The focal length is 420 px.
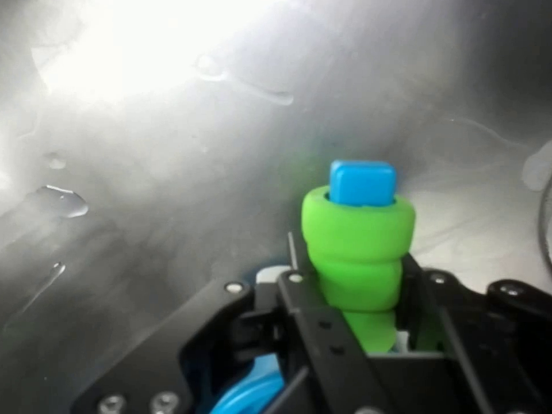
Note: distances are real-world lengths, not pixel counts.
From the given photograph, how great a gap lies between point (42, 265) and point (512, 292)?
18.8 cm

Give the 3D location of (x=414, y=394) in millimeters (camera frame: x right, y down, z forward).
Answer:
(28, 38, 85)

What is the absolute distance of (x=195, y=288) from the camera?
0.201m

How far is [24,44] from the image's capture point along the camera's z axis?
16.2 cm

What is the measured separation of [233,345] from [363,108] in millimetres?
105

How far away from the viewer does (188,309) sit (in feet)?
0.357

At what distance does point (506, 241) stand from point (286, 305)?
0.129m

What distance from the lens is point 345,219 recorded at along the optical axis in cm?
14.0

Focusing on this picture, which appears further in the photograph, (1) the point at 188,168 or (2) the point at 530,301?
(1) the point at 188,168

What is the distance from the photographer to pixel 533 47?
161 mm

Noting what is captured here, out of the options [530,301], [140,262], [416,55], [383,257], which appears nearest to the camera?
[530,301]

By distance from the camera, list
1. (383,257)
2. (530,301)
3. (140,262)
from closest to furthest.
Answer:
(530,301), (383,257), (140,262)

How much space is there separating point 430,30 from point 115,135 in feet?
0.428

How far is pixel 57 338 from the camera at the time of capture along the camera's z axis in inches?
7.70

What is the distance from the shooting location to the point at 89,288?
20.0 cm

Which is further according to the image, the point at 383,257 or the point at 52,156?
the point at 52,156

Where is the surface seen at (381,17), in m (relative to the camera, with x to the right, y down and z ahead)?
(0.039, -0.070, 0.158)

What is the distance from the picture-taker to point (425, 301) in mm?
123

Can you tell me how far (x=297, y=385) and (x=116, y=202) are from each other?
0.129 m

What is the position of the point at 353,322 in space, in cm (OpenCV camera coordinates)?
(2.6, 3.9, 14.4)

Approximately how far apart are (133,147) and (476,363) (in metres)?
0.147

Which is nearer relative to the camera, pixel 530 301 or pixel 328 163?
pixel 530 301

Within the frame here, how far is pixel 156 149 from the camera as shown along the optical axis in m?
0.176
